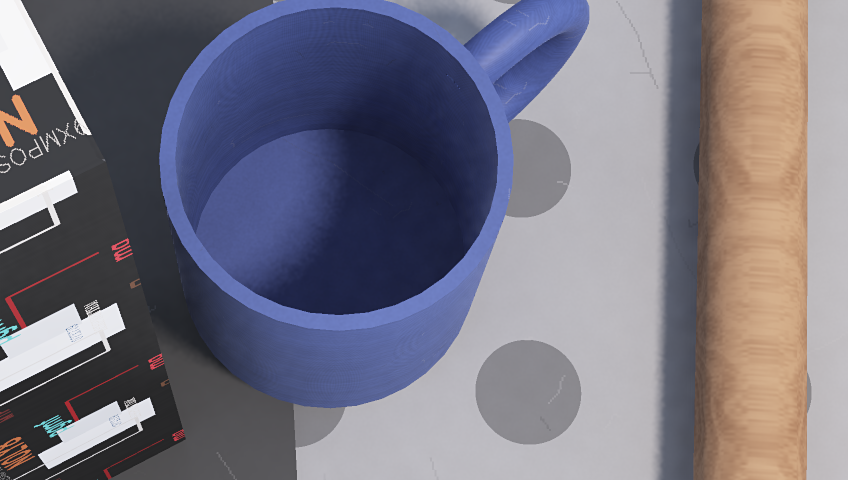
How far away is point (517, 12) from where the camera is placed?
400 mm

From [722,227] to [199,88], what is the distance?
12.6 centimetres

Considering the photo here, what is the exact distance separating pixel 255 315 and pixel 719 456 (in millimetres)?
114

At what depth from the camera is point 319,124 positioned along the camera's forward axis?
0.455 m

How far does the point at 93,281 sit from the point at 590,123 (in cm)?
20.1

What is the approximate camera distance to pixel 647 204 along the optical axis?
1.523 ft

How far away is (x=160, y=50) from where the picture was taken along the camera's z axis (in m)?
0.465

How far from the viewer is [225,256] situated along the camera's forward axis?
1.472 feet

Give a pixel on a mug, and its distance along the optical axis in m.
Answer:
[347,185], 0.455 m

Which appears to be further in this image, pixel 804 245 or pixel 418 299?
pixel 804 245

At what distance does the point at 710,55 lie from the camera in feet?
1.494

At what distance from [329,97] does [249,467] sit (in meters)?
0.084

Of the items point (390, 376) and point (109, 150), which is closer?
point (390, 376)

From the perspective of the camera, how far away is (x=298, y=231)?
17.77 inches

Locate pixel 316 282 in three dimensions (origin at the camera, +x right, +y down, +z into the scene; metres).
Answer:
(-0.024, 0.010, 0.449)

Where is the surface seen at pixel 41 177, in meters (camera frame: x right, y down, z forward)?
(-0.047, -0.008, 0.244)

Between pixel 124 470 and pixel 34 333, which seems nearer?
pixel 34 333

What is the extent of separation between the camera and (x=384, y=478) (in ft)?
1.453
